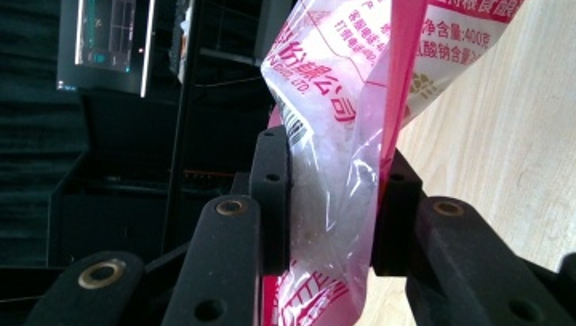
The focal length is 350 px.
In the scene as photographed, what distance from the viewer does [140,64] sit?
1.514 metres

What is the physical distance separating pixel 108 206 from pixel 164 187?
282mm

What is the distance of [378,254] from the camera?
8.4cm

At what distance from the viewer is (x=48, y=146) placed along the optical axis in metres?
1.819

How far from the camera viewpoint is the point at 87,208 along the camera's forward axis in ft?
4.755

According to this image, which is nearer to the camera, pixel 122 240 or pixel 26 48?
pixel 122 240

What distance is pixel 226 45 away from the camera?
70.00 inches

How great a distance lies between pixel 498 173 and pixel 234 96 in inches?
68.47

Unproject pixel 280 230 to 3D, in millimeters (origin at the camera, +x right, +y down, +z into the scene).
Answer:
(-2, 16, 80)

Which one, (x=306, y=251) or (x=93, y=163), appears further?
(x=93, y=163)

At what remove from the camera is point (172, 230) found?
121.0 centimetres

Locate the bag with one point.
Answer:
(336,85)

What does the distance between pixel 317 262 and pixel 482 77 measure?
20.8 cm

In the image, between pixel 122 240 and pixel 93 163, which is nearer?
pixel 122 240

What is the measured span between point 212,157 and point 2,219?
115.6cm

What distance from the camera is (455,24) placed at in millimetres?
97

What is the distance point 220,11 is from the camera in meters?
1.731

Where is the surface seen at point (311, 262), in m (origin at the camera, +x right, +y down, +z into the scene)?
(0.006, 0.025, 0.087)
